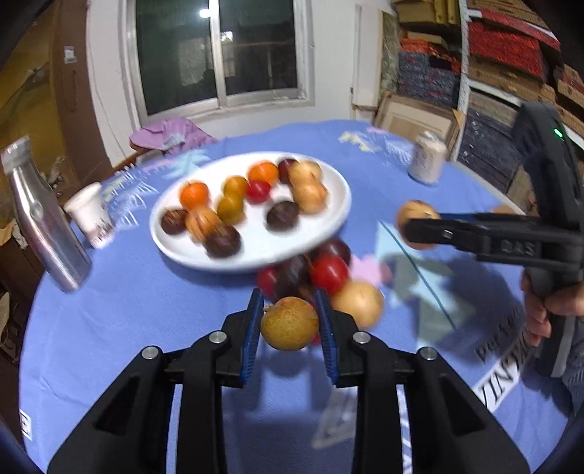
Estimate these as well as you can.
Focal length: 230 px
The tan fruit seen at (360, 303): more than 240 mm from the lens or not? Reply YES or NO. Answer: NO.
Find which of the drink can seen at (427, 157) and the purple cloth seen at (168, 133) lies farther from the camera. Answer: purple cloth
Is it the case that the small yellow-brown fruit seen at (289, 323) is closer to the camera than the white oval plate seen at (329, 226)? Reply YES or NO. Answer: YES.
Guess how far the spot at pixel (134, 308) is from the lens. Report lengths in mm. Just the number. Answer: 188
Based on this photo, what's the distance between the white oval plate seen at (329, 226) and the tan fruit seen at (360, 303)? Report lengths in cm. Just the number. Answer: 8.1
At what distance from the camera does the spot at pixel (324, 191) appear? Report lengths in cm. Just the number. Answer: 25.6
